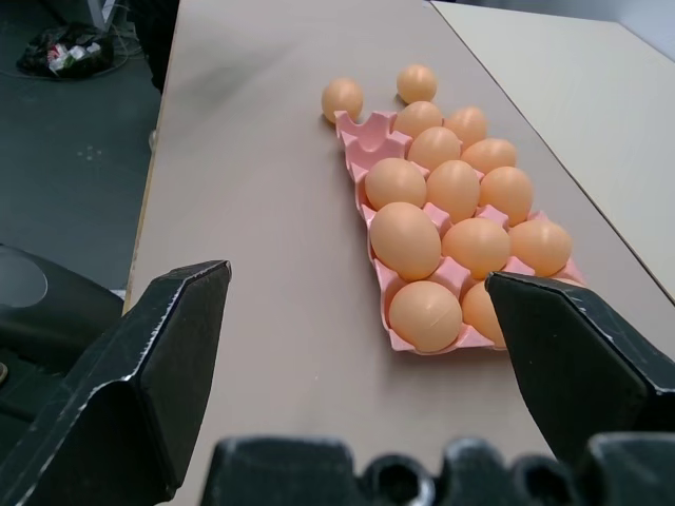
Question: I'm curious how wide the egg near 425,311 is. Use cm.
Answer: The egg near 425,311: about 3.9 cm.

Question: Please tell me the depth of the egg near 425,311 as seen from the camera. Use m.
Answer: 0.218 m.

